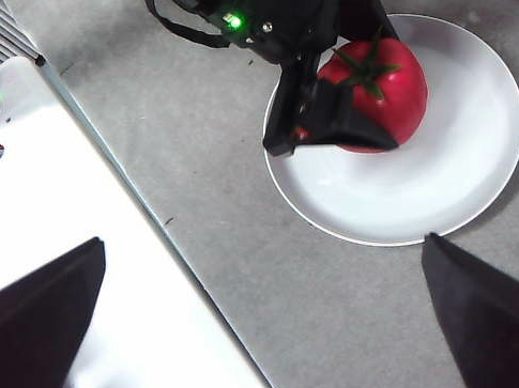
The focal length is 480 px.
Suppose a robot must pull the plate at column 432, row 184, not push it, so it ends up further off-centre in the image. Which side of the plate at column 432, row 184 should the gripper hold, right or left? right
Suppose a half-photo thumbnail must exclude the plate at column 432, row 184. Which half, right or left, should it show? left
